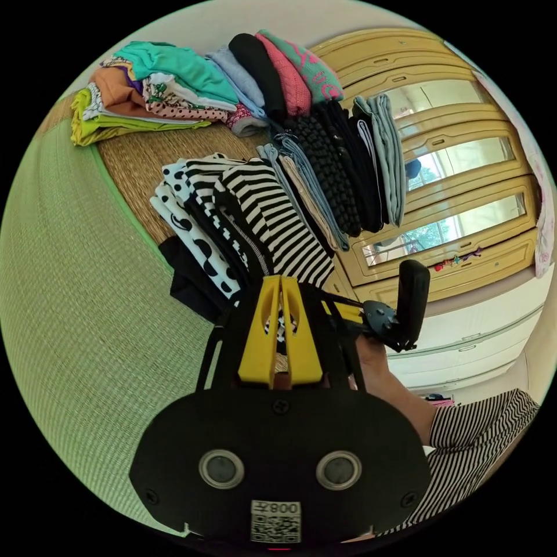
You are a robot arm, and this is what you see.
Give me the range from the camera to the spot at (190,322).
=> Approx. 139mm.
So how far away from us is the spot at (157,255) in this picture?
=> Approx. 142mm.
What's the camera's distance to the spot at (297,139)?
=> Approx. 279mm.
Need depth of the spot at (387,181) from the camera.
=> Approx. 254mm.
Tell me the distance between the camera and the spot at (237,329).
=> Approx. 81mm.
